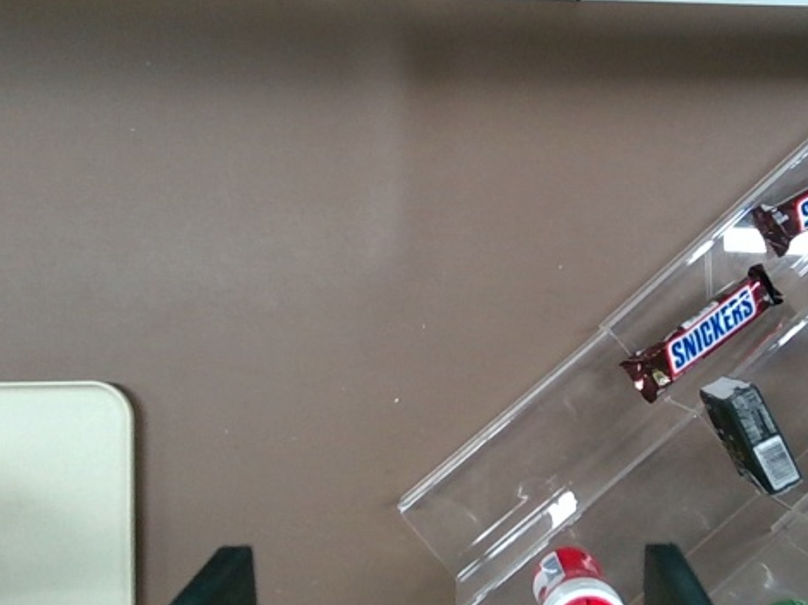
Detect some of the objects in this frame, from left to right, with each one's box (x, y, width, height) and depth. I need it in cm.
chocolate candy bar: [621, 265, 163, 137]; 52.3 cm
chocolate candy bar: [700, 378, 101, 115]; 43.9 cm

